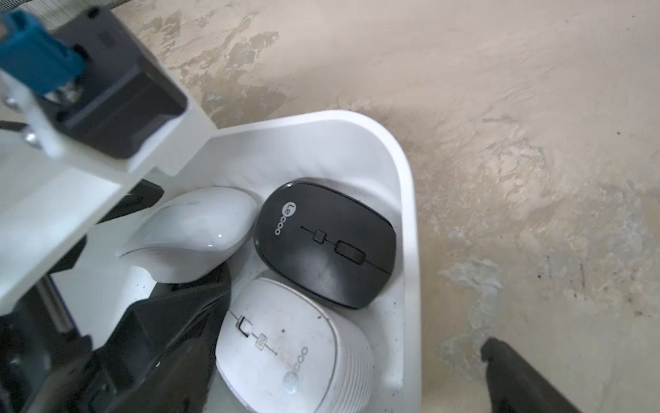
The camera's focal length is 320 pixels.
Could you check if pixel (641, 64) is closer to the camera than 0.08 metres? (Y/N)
N
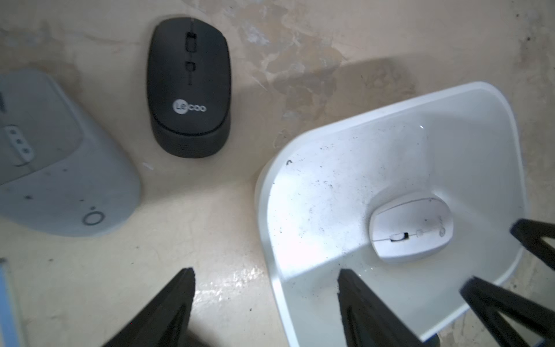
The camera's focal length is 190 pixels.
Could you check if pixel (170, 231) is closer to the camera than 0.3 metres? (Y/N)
Y
